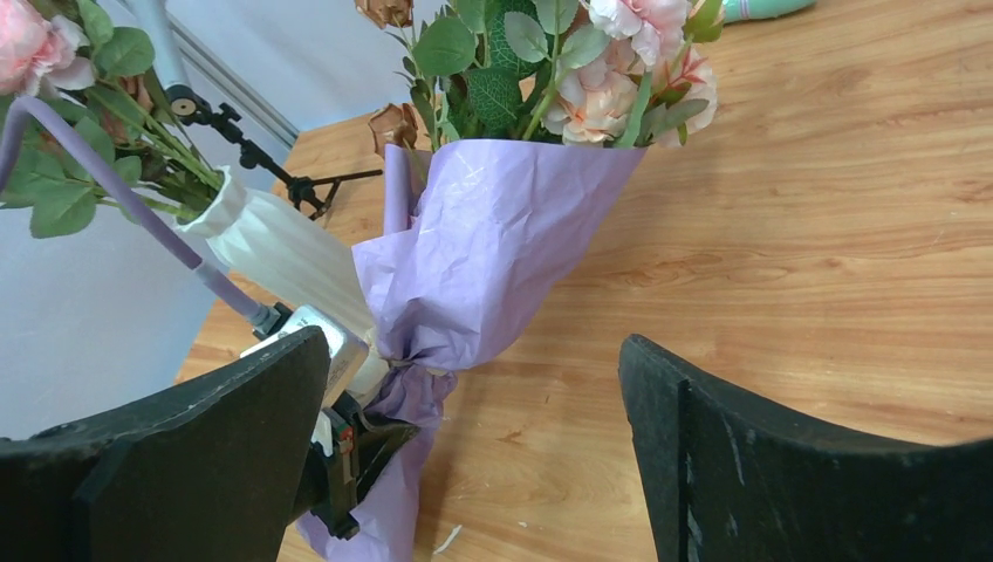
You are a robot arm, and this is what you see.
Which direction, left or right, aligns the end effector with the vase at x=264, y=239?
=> left
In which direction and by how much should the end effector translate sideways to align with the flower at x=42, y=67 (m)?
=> left 0.285 metres
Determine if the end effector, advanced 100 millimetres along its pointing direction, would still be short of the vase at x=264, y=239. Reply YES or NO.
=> YES
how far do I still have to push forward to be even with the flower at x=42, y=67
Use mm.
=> 228 millimetres
